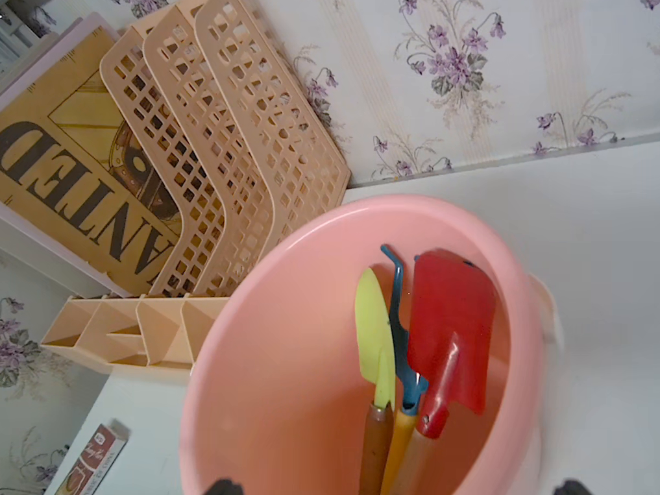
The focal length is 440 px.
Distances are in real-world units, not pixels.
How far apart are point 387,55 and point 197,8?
218mm

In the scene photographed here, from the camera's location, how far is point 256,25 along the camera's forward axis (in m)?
0.508

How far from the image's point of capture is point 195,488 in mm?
241

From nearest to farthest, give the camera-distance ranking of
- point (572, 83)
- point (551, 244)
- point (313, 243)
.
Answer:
point (313, 243), point (551, 244), point (572, 83)

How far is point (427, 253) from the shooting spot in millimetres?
280

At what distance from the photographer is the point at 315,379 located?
35.6 centimetres

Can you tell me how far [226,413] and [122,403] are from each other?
39.8 cm

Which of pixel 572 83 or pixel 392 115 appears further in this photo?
pixel 392 115

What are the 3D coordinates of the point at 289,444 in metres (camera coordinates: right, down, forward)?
(-0.027, 0.132, 0.320)

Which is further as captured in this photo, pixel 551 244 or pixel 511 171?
pixel 511 171

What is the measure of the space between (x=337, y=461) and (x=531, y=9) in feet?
1.408

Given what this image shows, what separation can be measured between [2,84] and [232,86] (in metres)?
0.250

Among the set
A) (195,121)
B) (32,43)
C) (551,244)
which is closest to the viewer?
(551,244)

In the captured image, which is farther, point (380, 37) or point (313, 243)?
point (380, 37)

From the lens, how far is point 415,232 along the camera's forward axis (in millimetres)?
293

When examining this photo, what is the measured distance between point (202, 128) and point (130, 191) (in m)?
0.120

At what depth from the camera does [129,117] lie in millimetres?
560

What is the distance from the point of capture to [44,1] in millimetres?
626

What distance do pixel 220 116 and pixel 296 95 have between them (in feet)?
0.319

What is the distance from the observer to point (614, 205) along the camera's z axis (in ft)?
1.328

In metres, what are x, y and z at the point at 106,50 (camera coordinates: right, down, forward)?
(-0.256, -0.214, 0.552)

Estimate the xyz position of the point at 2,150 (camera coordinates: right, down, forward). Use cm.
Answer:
(-31.9, -9.0, 48.2)

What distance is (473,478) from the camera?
0.172 m
